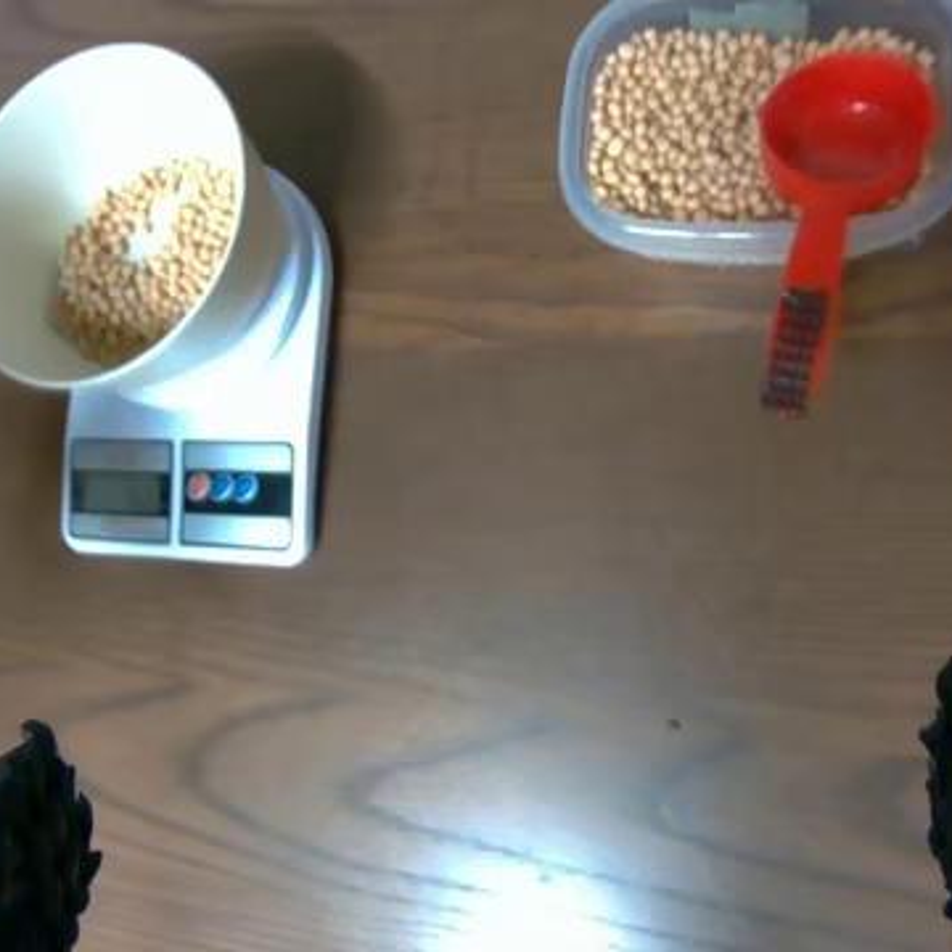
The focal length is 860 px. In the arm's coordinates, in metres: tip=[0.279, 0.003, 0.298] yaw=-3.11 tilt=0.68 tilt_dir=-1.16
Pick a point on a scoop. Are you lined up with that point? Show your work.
Scoop: at (847, 117)
Where the gripper would land if lowered straight down: (671, 683)
Offset right in the picture ≈ 0.083 m
Offset up in the picture ≈ 0.228 m
Picture right, in the arm's axes = (cos(yaw), sin(yaw)) = (cos(-3.11), sin(-3.11)) = (-1.000, -0.032)
Picture up, in the arm's axes = (-sin(yaw), cos(yaw)) = (0.032, -1.000)
Move = offset right · picture right + offset up · picture up = 0.083 · (-1.000, -0.032) + 0.228 · (0.032, -1.000) = (-0.076, -0.231) m
Target = tip + move = (0.279, 0.003) + (-0.076, -0.231) = (0.203, -0.228) m
Distance to move = √((-0.076)² + (-0.231)²) = 0.243 m
Lined up (within 0.02 m)? 0.243 ≥ 0.02, so no
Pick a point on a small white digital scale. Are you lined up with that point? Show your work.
Small white digital scale: at (191, 450)
Where the gripper would land if lowered straight down: (671, 683)
Offset right in the picture ≈ -0.242 m
Offset up in the picture ≈ 0.115 m
Picture right, in the arm's axes = (cos(yaw), sin(yaw)) = (cos(-3.11), sin(-3.11)) = (-1.000, -0.032)
Picture up, in the arm's axes = (-sin(yaw), cos(yaw)) = (0.032, -1.000)
Move = offset right · picture right + offset up · picture up = -0.242 · (-1.000, -0.032) + 0.115 · (0.032, -1.000) = (0.246, -0.107) m
Target = tip + move = (0.279, 0.003) + (0.246, -0.107) = (0.525, -0.104) m
Distance to move = √(0.246² + (-0.107)²) = 0.268 m
Lined up (within 0.02 m)? 0.268 ≥ 0.02, so no
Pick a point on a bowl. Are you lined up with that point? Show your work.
Bowl: at (120, 109)
Where the gripper would land if lowered straight down: (671, 683)
Offset right in the picture ≈ -0.254 m
Offset up in the picture ≈ 0.277 m
Picture right, in the arm's axes = (cos(yaw), sin(yaw)) = (cos(-3.11), sin(-3.11)) = (-1.000, -0.032)
Picture up, in the arm's axes = (-sin(yaw), cos(yaw)) = (0.032, -1.000)
Move = offset right · picture right + offset up · picture up = -0.254 · (-1.000, -0.032) + 0.277 · (0.032, -1.000) = (0.263, -0.269) m
Target = tip + move = (0.279, 0.003) + (0.263, -0.269) = (0.542, -0.266) m
Distance to move = √(0.263² + (-0.269)²) = 0.376 m
Lined up (within 0.02 m)? 0.376 ≥ 0.02, so no
